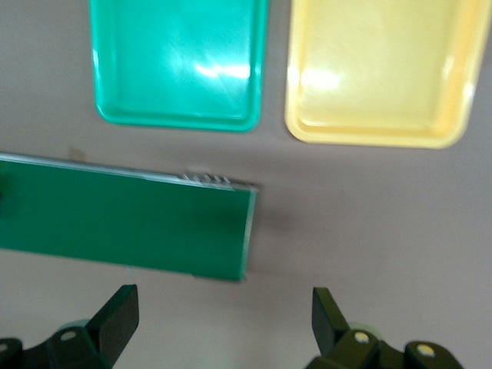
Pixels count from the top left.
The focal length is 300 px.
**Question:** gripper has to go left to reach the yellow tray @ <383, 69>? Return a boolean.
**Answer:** false

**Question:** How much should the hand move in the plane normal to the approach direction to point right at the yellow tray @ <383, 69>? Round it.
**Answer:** 22 centimetres to the right; 20 centimetres up

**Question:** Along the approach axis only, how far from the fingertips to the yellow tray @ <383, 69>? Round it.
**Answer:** approximately 31 centimetres

